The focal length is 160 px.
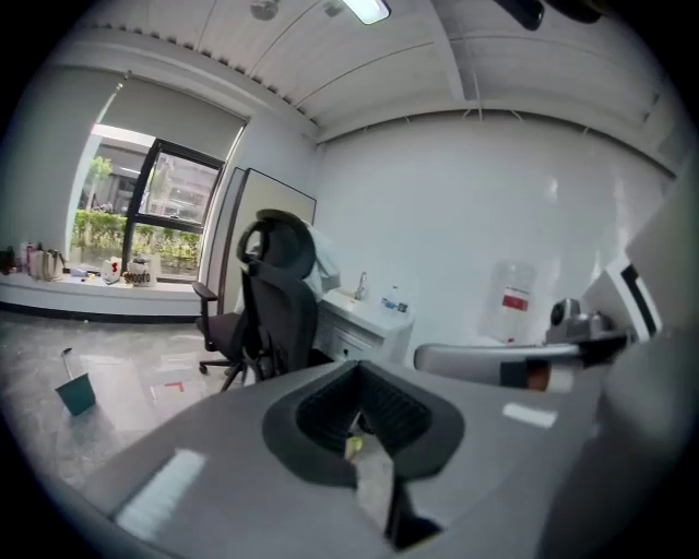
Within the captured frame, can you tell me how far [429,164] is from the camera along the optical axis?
3.514ft

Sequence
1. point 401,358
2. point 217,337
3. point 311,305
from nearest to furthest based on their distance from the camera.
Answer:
1. point 311,305
2. point 217,337
3. point 401,358

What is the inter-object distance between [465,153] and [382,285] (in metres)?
1.221

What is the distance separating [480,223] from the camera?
2.914 ft

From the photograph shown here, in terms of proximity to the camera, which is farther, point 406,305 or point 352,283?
point 352,283

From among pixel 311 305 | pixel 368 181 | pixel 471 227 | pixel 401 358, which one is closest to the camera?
pixel 311 305

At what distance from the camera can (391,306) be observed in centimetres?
108.5

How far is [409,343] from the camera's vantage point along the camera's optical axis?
1110 mm

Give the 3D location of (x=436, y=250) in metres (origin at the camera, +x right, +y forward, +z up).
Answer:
(0.587, 1.052, 0.200)

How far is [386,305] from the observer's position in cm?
109.7

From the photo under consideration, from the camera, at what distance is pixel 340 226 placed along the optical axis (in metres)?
1.522

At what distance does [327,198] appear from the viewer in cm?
165.0

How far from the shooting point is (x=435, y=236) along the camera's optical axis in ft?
3.474

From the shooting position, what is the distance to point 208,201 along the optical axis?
3.705 ft

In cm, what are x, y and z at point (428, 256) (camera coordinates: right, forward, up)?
(54.1, 108.1, 16.4)

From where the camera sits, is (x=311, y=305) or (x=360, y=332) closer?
(x=311, y=305)

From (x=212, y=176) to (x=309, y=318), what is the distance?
1.721 meters

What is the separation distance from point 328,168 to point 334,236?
0.876 m

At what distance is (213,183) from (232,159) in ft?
0.902

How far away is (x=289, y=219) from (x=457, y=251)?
3.414ft

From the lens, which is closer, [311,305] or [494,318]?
[311,305]

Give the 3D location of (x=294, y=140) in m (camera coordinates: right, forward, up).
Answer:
(-0.627, 1.457, 1.549)

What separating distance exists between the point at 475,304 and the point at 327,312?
93.6 centimetres
